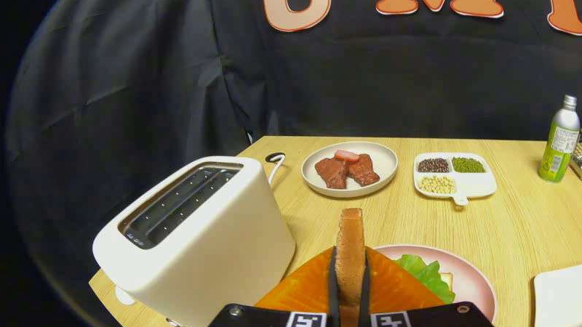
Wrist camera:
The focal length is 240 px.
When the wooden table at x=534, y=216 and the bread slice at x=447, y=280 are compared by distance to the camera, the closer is the bread slice.
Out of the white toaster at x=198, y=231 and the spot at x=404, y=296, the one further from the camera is the white toaster at x=198, y=231.
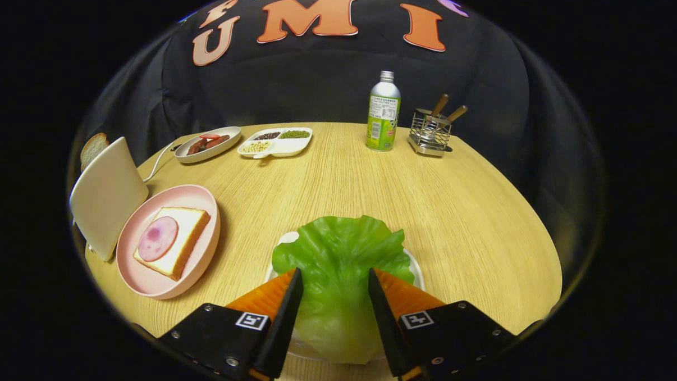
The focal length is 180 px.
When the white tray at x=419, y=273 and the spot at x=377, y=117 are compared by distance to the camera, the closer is the white tray at x=419, y=273.
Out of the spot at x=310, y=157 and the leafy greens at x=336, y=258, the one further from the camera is the spot at x=310, y=157.
